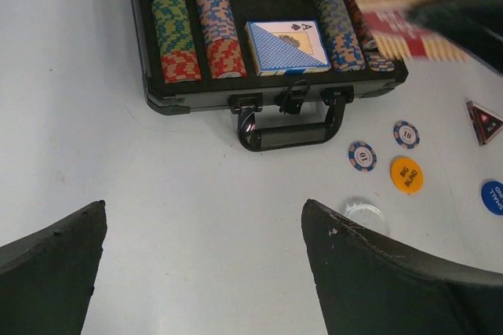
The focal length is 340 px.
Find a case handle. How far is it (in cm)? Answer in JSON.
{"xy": [260, 139], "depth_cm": 39.0}
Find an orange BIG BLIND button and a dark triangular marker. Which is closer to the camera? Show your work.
Orange BIG BLIND button: at (406, 170), depth ≈ 45.0 cm
Dark triangular marker: at (489, 123), depth ≈ 50.3 cm
Compare the depths: 45.0 < 50.3
Closer to the camera: orange BIG BLIND button
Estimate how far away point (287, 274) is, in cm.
37.7
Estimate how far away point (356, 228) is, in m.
0.105
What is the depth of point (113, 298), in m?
0.332
